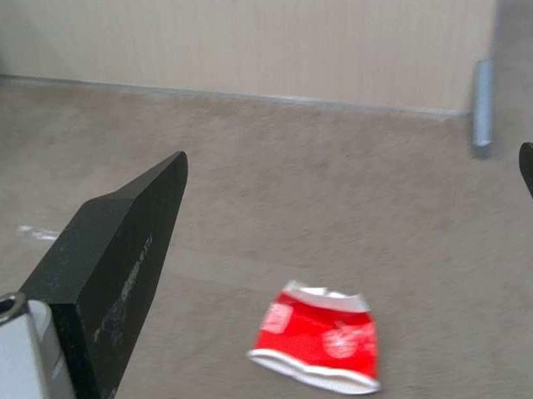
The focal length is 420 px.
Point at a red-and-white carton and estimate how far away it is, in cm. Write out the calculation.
Pixel: (316, 347)
Edges: (260, 325), (377, 350)
Span in the image = √((377 − 260)² + (350 − 325)²) = 120 px
Physical span ≈ 15.9 cm
Distance from the camera = focal length × physical span ÷ span in the image = 420 × 15.9 ÷ 120 = 55.6 cm
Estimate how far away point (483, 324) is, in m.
0.60
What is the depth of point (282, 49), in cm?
97.2
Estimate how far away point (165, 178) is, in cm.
11.7
